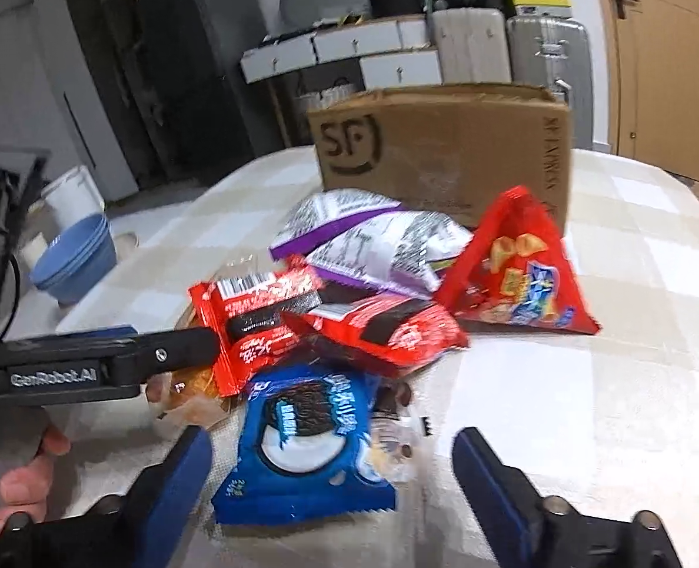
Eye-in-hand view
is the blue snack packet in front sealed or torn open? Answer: The blue packet looks sealed.
Camera-to-cardboard box at (444, 149) range? Roughly is fine. Answer: 24cm.
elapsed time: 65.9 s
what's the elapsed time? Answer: 65.9 s
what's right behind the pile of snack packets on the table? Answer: a cardboard box marked SF
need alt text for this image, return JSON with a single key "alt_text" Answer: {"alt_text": "Gripper jaws in front of a pile of colorful packaged snacks on a checkered table, with a cardboard box behind them"}
